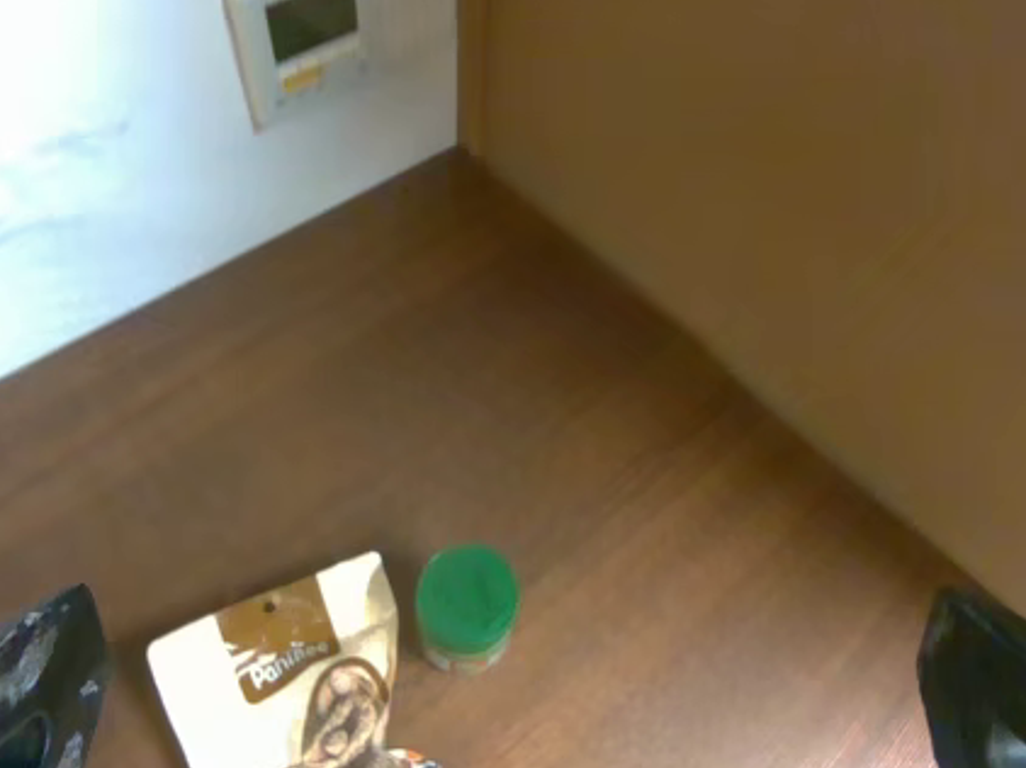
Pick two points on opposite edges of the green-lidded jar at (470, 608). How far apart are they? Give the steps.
True size ≈ 6.3 cm
Edge pixels: (416, 608), (516, 608)
Size in pixels = 516 - 416 = 100 px
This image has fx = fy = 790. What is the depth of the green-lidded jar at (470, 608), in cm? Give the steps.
Distance = focal length · true size / size in pixels = 790 · 6.3 / 100 = 49.8 cm
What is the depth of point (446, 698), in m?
0.546
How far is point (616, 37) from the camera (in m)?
0.643
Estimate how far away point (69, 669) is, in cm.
8.2
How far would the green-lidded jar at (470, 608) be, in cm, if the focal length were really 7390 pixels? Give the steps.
Distance = focal length · true size / size in pixels = 7390 · 6.3 / 100 = 465.6 cm
